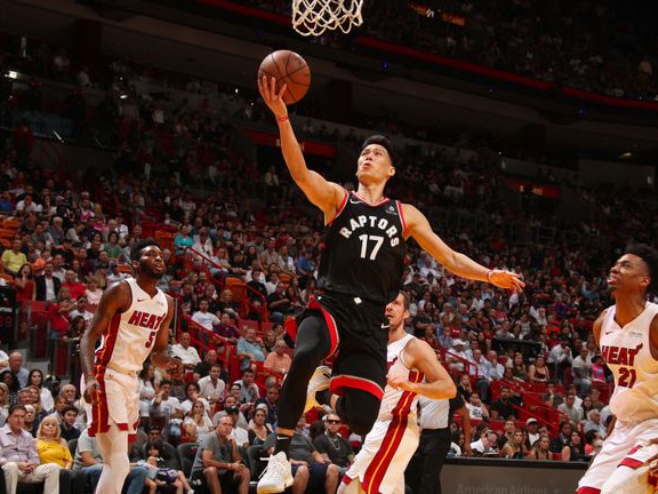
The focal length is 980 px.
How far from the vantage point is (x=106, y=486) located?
747cm

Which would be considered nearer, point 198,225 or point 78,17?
point 198,225

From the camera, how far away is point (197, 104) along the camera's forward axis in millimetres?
28087

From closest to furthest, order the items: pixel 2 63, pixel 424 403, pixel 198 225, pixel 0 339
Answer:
pixel 424 403 → pixel 0 339 → pixel 198 225 → pixel 2 63

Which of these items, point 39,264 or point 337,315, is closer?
point 337,315

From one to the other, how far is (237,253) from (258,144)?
1054 centimetres

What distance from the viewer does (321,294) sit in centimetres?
594

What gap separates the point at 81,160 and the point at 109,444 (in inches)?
650

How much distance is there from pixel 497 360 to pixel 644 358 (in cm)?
1338

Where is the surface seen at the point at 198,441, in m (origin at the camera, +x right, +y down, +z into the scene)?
(-1.60, 2.39, 12.08)

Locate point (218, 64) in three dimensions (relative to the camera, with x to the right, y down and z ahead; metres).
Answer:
(-3.43, -5.67, 30.63)

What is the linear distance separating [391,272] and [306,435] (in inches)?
262

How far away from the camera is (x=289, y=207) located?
25251 mm

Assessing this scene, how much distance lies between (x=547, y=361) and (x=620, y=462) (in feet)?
48.9

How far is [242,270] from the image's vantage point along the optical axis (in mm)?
18415

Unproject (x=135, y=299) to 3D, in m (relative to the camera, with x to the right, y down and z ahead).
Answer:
(-1.55, 0.42, 7.92)

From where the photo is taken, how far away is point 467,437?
1243 cm

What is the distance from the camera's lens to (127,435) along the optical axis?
765cm

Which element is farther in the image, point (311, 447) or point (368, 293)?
point (311, 447)

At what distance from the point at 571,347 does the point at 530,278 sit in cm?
510

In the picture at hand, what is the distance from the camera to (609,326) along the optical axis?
6.26 metres

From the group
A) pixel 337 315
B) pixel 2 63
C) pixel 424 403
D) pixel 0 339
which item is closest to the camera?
pixel 337 315

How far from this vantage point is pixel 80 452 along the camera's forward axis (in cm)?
1067
